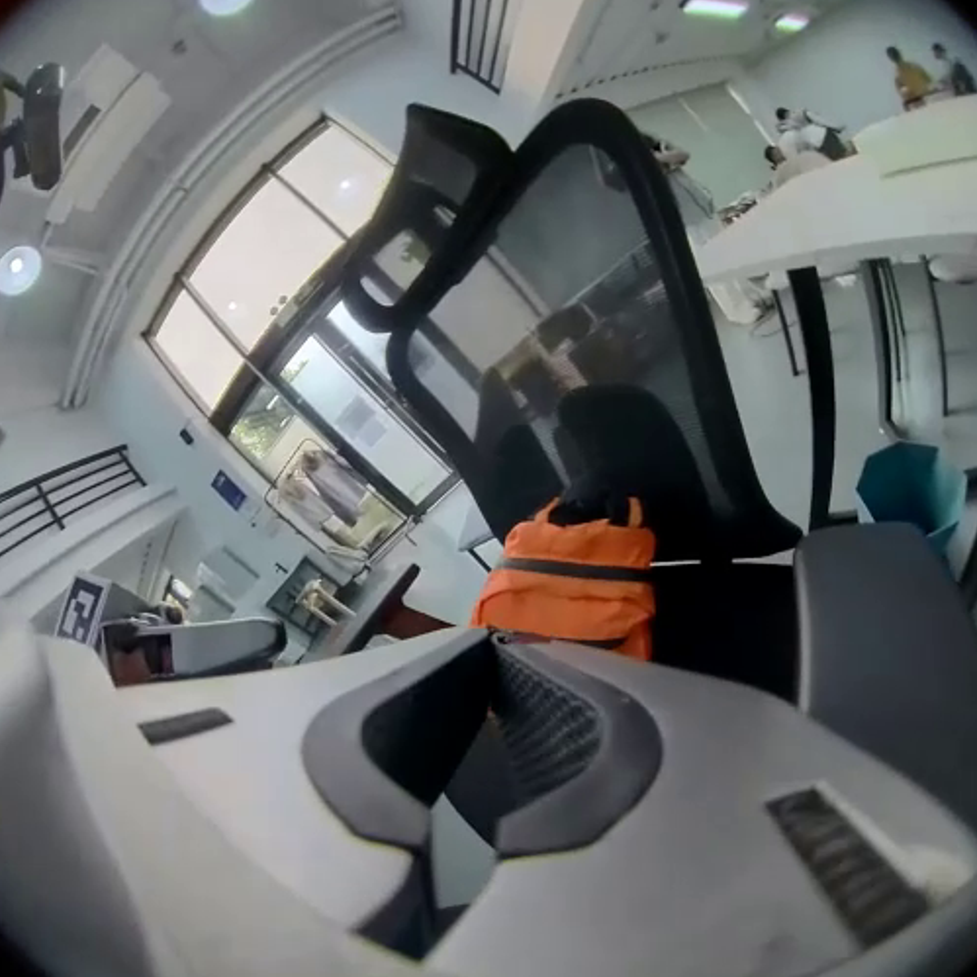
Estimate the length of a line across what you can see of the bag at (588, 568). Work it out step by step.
Real size ≈ 16.4 cm
Opposite edges: (505, 552), (649, 581)
Size in the image = sqrt((649 - 505)^2 + (581 - 552)^2) = 147 px
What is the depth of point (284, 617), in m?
3.014
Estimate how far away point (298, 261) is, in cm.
238.2
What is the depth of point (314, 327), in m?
2.653
